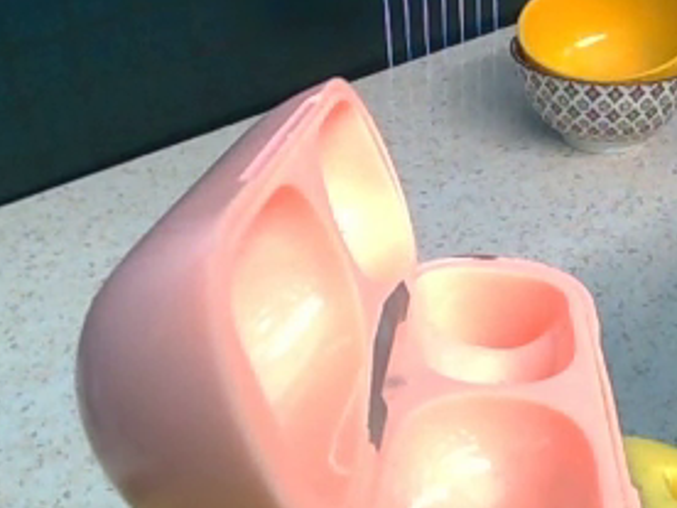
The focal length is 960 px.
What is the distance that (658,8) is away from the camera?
569mm

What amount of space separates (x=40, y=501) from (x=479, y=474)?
0.35 meters

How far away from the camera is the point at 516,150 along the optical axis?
58.8 cm

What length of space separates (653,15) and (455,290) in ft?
1.74

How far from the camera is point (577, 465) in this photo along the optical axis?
0.07 m

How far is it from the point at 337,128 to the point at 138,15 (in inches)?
21.03

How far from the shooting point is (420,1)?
0.71 meters

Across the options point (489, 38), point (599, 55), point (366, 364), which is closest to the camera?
point (366, 364)

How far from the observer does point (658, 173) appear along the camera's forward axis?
553 mm

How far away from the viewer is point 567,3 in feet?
1.93

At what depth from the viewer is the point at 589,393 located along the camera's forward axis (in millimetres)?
76

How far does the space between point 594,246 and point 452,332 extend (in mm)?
419

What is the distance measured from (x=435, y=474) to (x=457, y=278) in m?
0.03

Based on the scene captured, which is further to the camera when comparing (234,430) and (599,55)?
(599,55)

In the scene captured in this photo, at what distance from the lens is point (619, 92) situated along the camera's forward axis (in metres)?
0.52

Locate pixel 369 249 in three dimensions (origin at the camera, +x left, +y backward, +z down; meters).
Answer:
(-0.003, -0.091, -0.001)

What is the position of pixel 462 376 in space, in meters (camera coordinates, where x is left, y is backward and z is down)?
(-0.011, -0.082, 0.010)

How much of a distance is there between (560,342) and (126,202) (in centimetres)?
51.3

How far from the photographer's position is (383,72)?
0.70 metres

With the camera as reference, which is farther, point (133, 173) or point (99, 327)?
point (133, 173)

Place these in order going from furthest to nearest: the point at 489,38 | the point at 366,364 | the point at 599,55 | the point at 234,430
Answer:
the point at 489,38 → the point at 599,55 → the point at 366,364 → the point at 234,430

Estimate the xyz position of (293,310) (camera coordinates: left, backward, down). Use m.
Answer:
(0.003, -0.067, 0.004)

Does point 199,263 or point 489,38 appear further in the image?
point 489,38
